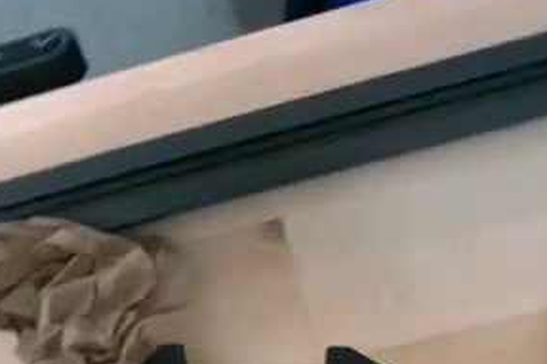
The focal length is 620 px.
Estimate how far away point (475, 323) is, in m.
0.176
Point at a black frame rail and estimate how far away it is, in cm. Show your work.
Pixel: (222, 138)
Edge pixels: (192, 129), (212, 203)
Apparent size = sqrt((212 - 192)^2 + (203 - 129)^2) = 77 px
True size ≈ 2.0 cm
Depth = focal length * true size / apparent size = 620 * 2.0 / 77 = 16.1 cm
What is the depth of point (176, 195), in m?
0.163
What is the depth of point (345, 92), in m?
0.156
